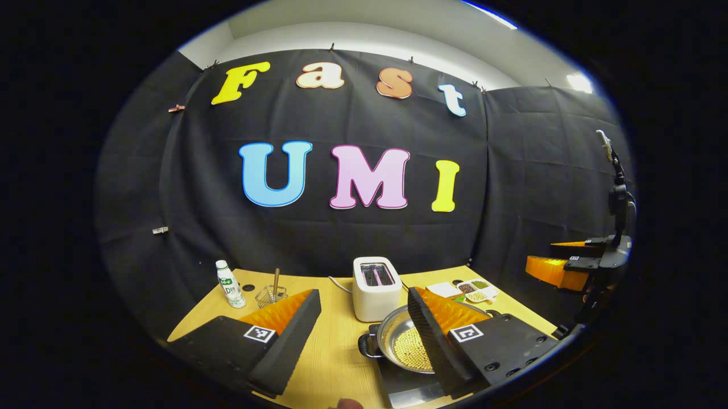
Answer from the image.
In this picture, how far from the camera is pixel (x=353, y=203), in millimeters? I'd say 795 mm.
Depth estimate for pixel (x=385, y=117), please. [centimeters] Close to 76.1 cm.
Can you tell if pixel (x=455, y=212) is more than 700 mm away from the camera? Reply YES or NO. YES
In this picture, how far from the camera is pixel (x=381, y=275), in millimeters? 502 mm from the camera.
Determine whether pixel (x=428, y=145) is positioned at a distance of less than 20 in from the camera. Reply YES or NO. NO
